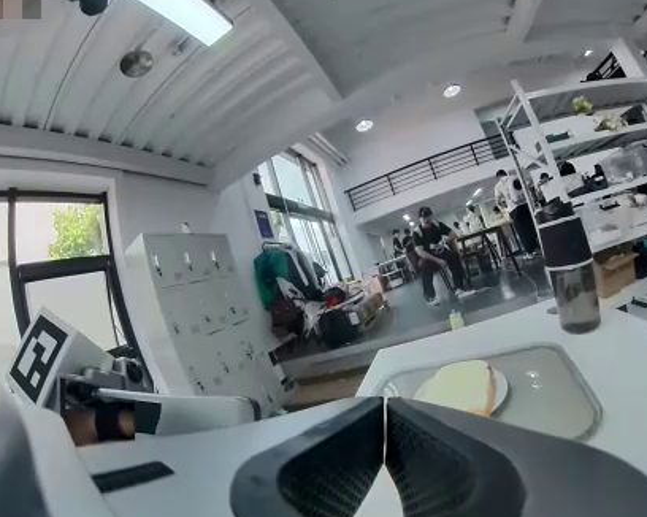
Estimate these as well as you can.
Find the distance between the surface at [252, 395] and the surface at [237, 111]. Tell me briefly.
It's about 2.64 meters.
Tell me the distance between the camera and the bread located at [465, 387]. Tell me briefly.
0.27 meters or so.
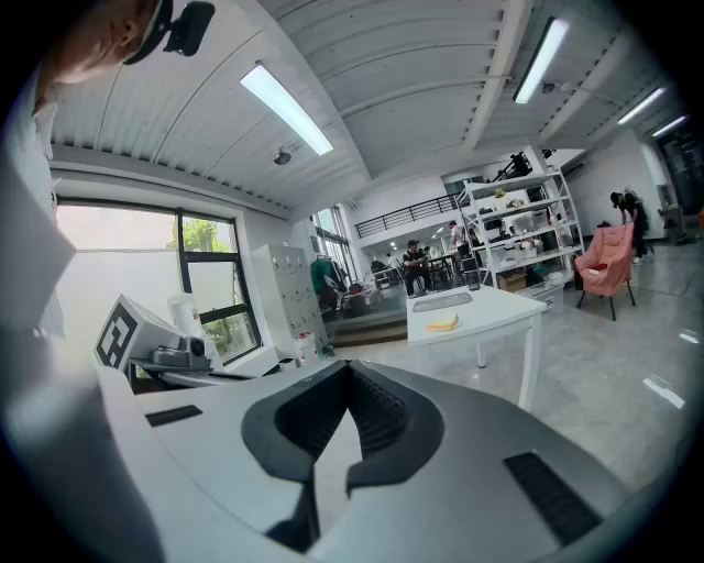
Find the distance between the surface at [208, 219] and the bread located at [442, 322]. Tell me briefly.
It's about 3.15 meters.
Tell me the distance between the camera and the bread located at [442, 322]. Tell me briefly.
0.61 meters or so.
